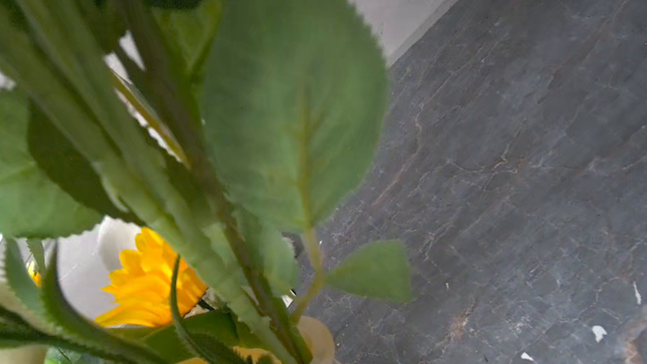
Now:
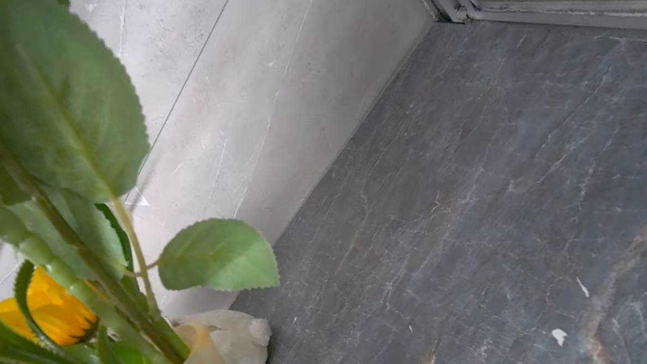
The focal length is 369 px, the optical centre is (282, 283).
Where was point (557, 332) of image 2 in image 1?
[597, 329]
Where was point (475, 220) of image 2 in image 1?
[541, 192]
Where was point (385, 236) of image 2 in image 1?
[436, 180]
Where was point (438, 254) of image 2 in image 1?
[492, 217]
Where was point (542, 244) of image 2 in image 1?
[608, 238]
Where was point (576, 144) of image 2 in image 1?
out of view
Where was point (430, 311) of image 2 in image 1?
[471, 273]
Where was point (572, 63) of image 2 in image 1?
out of view
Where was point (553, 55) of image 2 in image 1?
out of view
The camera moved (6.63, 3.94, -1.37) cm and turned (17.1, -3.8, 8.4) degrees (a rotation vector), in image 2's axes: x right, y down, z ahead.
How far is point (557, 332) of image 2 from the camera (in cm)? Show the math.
Same point in image 1: (597, 329)
Lens distortion: small
With the camera's turn undone = (597, 329) rotated by (-17.1, 3.8, -8.4) degrees = (679, 398)
Parallax in x = 679 − 557 = 122 px
Pixels from centre = 679 − 282 = 397 px
Depth = (focal length × move right − pixels from centre × move ahead) ÷ parallax = (369 × 6.63 − 397 × (-1.37)) ÷ 122 = (2446.47 − (-543.89)) ÷ 122 = 2990.36 ÷ 122 = 24.5 cm
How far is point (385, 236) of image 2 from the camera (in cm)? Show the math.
Same point in image 1: (436, 180)
Lens distortion: small, but non-square pixels can throw off triangulation
Estimated depth ≈ 40.6 cm
